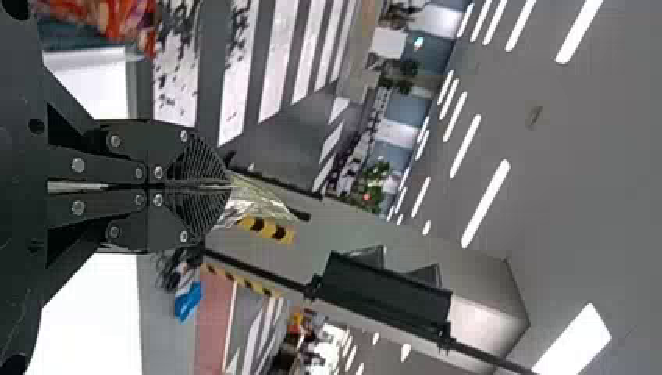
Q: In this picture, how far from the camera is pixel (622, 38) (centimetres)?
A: I'd estimate 257.0 centimetres.
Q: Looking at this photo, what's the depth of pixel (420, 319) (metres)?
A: I'd estimate 1.847 metres.
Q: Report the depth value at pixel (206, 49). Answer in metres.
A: Around 2.134 metres.
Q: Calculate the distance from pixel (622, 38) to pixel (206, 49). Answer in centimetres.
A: The distance is about 305.5 centimetres.
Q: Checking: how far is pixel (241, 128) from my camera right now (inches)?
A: 119.0 inches or so.
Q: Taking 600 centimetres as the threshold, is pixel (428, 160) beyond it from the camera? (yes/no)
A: yes
